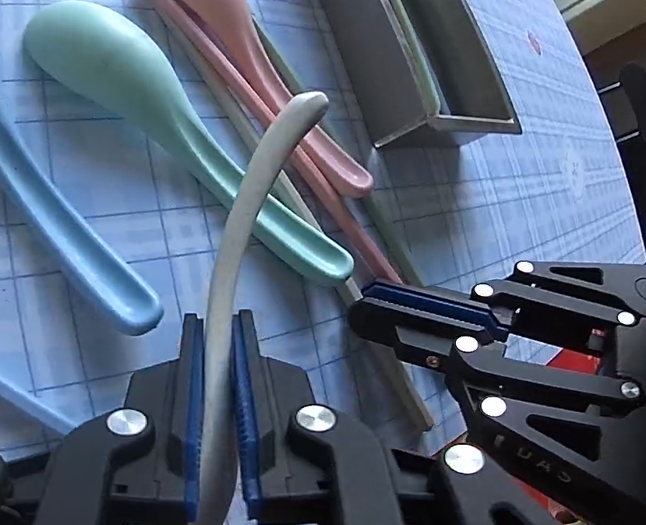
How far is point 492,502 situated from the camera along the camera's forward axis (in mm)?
67

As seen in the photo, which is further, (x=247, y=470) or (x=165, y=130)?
(x=165, y=130)

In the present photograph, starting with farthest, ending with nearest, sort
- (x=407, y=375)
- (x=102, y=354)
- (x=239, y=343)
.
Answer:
1. (x=407, y=375)
2. (x=102, y=354)
3. (x=239, y=343)

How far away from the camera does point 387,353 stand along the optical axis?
0.206m

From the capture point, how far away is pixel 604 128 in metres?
0.545

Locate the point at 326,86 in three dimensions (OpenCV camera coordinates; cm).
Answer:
(0.4, -8.2, 21.8)

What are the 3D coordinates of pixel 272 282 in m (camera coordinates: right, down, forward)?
(-0.018, 0.007, 0.177)

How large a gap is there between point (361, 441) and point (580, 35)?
2201 mm

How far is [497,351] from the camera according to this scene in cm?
15.8

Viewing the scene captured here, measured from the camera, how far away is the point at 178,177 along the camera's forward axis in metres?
0.160

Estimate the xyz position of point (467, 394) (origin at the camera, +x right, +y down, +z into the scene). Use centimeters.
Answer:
(4.8, 4.3, 14.8)

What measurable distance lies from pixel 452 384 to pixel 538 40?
0.450 meters

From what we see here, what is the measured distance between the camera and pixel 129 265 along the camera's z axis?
5.67 inches

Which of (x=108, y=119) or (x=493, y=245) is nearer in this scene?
(x=108, y=119)

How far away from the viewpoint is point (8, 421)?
11.1cm

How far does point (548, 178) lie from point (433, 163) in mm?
166

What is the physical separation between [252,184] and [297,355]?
8.3 cm

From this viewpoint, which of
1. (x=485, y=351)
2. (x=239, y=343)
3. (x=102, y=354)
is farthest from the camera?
(x=485, y=351)

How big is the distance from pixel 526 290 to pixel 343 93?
124 mm

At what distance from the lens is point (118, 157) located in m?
0.147

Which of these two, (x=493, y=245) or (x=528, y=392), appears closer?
(x=528, y=392)

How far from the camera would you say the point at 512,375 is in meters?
0.147

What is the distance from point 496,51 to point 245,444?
38.5cm
